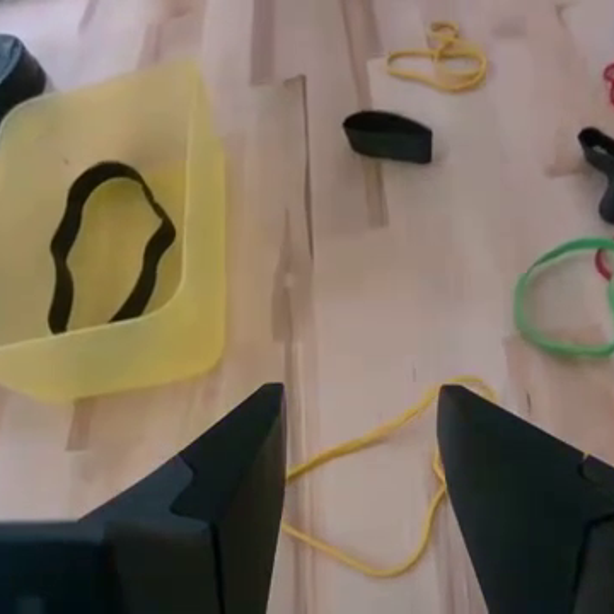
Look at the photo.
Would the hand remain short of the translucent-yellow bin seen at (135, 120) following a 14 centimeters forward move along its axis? yes
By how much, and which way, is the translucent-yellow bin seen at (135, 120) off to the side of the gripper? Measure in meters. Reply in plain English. The horizontal offset in the image from the tool tip to the translucent-yellow bin seen at (135, 120) is 0.126 meters to the left.
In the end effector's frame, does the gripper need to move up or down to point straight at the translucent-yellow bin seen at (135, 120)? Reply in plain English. To aim directly at the translucent-yellow bin seen at (135, 120), the end effector must shift, in its own frame, up.
